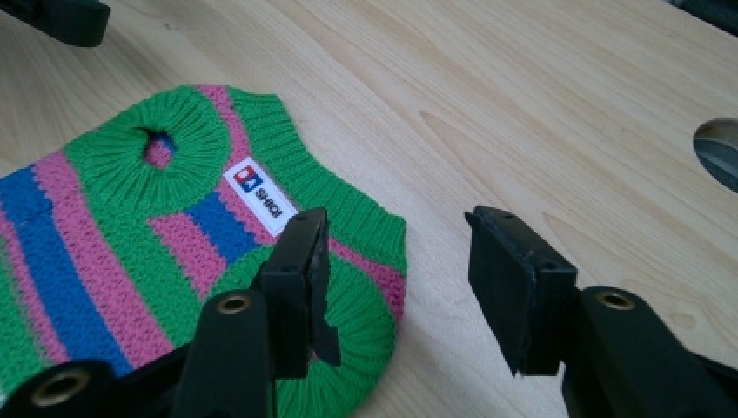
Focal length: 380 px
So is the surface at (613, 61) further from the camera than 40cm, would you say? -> No
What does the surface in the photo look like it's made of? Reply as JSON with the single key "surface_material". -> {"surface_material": "wood"}
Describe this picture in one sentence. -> A knitted item with green, pink and blue stripes lies on a light wood-grain surface, with the black jaws of a gripper open in front of it.
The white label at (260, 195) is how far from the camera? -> 15.9cm.
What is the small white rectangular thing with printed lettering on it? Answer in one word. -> Label
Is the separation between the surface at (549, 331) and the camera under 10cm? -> Yes
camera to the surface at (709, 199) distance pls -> Its depth is about 16.9cm.
